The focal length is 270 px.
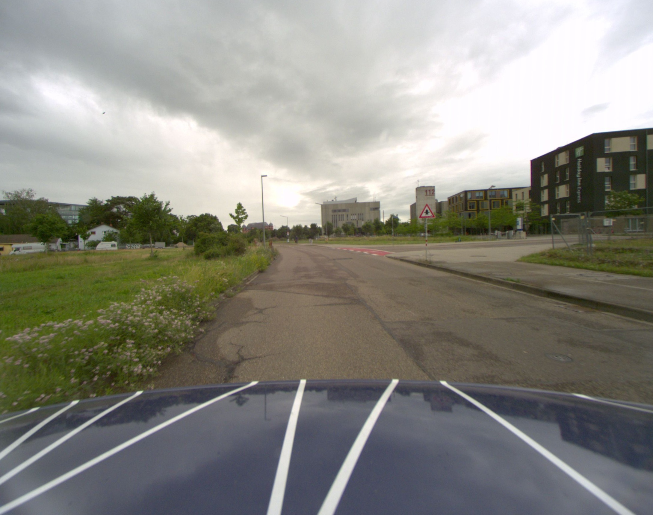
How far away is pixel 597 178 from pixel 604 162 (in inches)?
106

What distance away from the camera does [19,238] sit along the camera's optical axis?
210 feet

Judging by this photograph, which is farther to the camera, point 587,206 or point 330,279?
point 587,206

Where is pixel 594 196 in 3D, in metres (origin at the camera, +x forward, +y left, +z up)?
(47.50, -42.58, 10.01)

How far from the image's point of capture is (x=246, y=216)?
94.6 ft

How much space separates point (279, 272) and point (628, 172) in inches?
2408

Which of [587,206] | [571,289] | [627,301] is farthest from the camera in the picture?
[587,206]

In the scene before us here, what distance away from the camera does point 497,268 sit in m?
12.4

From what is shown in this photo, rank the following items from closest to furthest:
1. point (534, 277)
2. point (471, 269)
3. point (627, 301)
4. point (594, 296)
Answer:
1. point (627, 301)
2. point (594, 296)
3. point (534, 277)
4. point (471, 269)

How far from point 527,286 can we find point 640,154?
5983 centimetres

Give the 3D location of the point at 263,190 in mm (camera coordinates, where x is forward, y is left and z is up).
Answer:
(27298, 6704, 6958)

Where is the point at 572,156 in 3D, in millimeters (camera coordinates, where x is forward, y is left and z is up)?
(51222, -42758, 17841)

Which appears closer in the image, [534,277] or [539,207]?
[534,277]

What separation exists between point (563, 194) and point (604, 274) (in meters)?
57.8

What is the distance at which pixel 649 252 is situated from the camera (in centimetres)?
1697

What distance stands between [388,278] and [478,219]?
74711 millimetres

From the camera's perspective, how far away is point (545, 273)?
1068cm

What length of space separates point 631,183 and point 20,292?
233 feet

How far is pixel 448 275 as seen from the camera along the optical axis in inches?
428

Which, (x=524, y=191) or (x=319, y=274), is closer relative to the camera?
(x=319, y=274)

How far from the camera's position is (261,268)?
13.5 metres

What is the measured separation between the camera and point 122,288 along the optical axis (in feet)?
26.7

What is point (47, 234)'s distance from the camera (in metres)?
31.9
